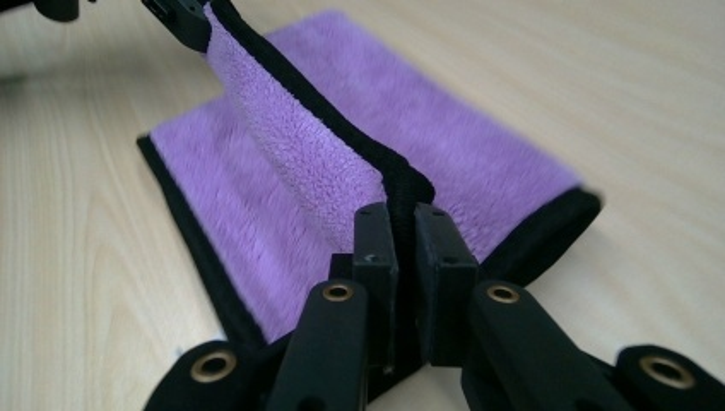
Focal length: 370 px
- I need to know if pixel (455, 189) is closer than 300 millimetres to the camera. True or false?
- true
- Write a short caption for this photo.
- Robot grippers folding a cloth
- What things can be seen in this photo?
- A purple cloth with dark edging, a black gripper holding it, part of another black gripper, and a light wood-grain surface.
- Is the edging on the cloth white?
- No, the edging on the cloth is black.
- What's the length of the vector from the point located at (477, 161) to pixel (153, 69), in millimeters? A rough figure will do. Spell it out.
- two hundred sixty-five millimetres
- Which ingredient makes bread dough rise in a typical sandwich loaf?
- Yeast
- Is the point located at (477, 161) at less than 240 millimetres from the camera? True or false?
- true
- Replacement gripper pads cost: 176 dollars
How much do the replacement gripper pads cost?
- The replacement gripper pads cost 176 dollars.
